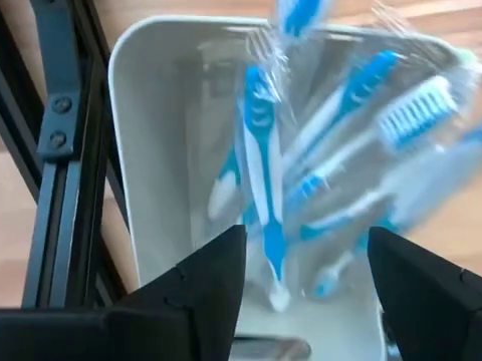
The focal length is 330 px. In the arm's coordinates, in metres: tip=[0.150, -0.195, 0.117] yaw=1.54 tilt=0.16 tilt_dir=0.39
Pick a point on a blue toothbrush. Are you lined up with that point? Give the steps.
Blue toothbrush: pixel (260, 134)
Spot straight below the gripper: (294, 183)
Offset right in the picture ≈ -0.014 m
Offset up in the picture ≈ 0.025 m
Picture right, in the arm's axes = (cos(yaw), sin(yaw)) = (cos(1.54), sin(1.54)) = (0.031, 1.000)
Picture up, in the arm's axes = (-sin(yaw), cos(yaw)) = (-1.000, 0.031)
Move = offset right · picture right + offset up · picture up = -0.014 · (0.031, 1.000) + 0.025 · (-1.000, 0.031) = (-0.025, -0.013) m
Target = tip + move = (0.150, -0.195) + (-0.025, -0.013) = (0.125, -0.208) m
Length of the move = √((-0.025)² + (-0.013)²) = 0.028 m
Lined up (within 0.02 m)? 0.028 ≥ 0.02, so no
